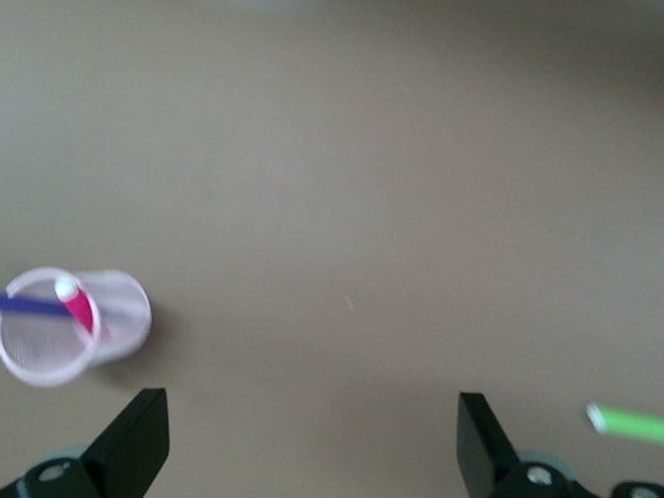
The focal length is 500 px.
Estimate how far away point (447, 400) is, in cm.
45.9
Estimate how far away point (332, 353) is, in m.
0.47
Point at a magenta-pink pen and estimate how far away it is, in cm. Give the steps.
Location: (70, 293)
Endpoints: (58, 278), (92, 321)
Apparent size = sqrt((92 - 58)^2 + (321 - 278)^2) = 55 px
Physical size ≈ 4.5 cm
Distance from the camera = focal length * physical size / apparent size = 500 * 4.5 / 55 = 40.9 cm
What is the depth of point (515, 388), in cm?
45.5
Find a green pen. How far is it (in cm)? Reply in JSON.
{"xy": [612, 420], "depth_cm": 44.4}
